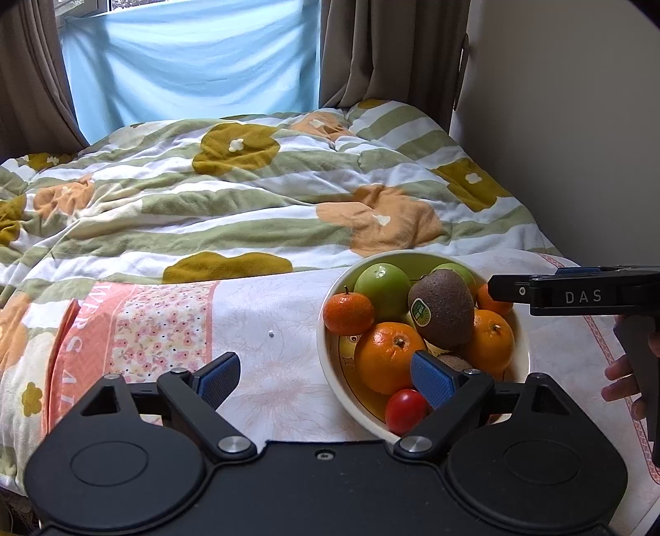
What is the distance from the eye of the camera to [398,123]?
93.4cm

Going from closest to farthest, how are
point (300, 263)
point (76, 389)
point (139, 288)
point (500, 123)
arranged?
point (76, 389) → point (139, 288) → point (300, 263) → point (500, 123)

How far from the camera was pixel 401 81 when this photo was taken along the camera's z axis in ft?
3.28

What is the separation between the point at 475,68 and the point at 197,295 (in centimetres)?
135.5

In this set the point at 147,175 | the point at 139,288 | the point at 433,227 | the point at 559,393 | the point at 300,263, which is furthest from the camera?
the point at 147,175

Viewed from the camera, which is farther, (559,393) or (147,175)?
(147,175)

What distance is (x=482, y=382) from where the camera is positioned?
9.0 centimetres

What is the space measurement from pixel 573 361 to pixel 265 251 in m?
0.54

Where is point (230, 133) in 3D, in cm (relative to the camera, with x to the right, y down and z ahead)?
(-28.5, -46.0, 81.3)

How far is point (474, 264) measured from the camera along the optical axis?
35.5 cm

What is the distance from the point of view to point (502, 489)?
4.2cm

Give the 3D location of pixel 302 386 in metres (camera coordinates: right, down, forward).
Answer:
(-0.019, 0.083, 0.247)

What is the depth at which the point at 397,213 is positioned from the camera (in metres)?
0.68

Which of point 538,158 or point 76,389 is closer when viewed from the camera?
point 76,389

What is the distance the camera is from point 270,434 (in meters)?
0.22

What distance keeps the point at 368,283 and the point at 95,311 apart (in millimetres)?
298

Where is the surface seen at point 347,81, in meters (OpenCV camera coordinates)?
(0.087, -0.798, 1.007)

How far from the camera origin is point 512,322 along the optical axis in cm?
26.2

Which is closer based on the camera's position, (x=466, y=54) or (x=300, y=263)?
(x=300, y=263)

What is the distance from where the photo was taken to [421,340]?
0.739 ft

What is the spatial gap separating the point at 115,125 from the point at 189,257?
1.10 metres

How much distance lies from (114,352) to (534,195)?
118.8 cm

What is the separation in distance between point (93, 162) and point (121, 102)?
1.372 feet
